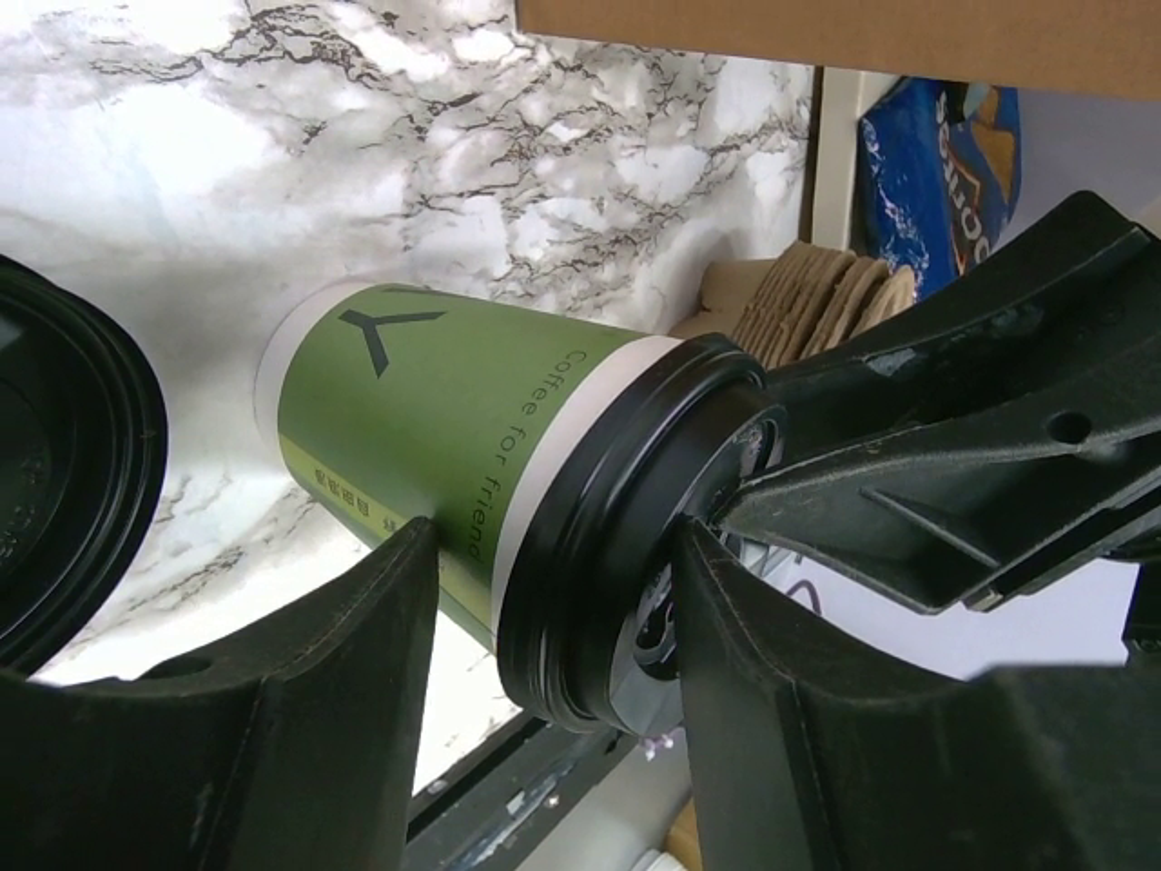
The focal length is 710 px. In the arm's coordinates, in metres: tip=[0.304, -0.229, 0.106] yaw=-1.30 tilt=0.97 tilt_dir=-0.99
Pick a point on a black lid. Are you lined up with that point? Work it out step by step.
Black lid: at (82, 409)
Where the gripper would land if lowered straight down: (280, 394)
Gap right in the image ≈ -0.049 m
Gap up in the image ≈ 0.026 m (as if seen from straight overhead; perspective puts the point's pixel below the landing spot)
Image right, in the arm's axes = (cos(yaw), sin(yaw)) = (cos(-1.30), sin(-1.30)) = (0.267, -0.964)
Image up, in the arm's axes = (-sin(yaw), cos(yaw)) = (0.964, 0.267)
Move = gap right * image right + gap up * image up = -0.049 * (0.267, -0.964) + 0.026 * (0.964, 0.267) = (0.012, 0.054) m
Target = tip + move = (0.304, -0.229) + (0.012, 0.054) = (0.316, -0.175) m
Distance to move = sqrt(0.012^2 + 0.054^2) = 0.055 m
Lined up (within 0.02 m)? 0.055 >= 0.02, so no
